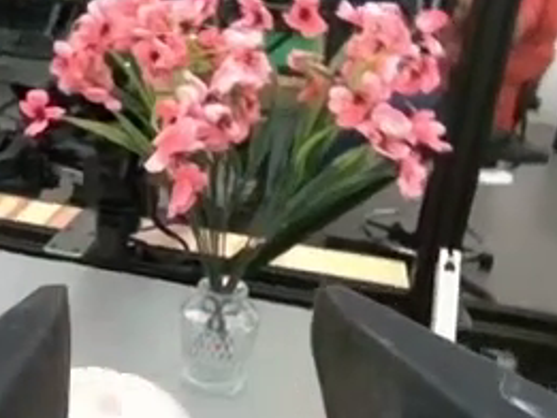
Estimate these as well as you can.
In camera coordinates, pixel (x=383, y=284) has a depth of 88 centimeters.
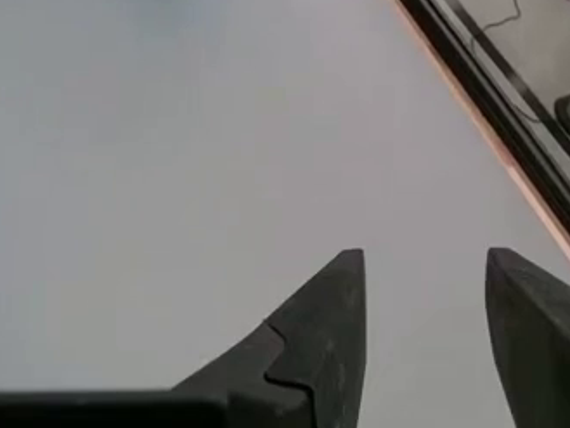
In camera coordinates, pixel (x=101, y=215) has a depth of 34 centimeters.
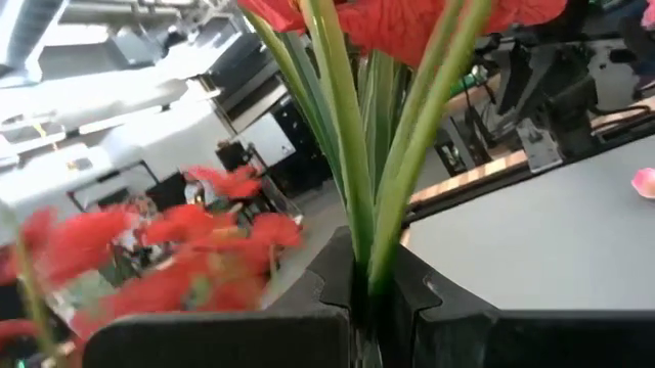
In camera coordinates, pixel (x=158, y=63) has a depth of 435 centimeters.
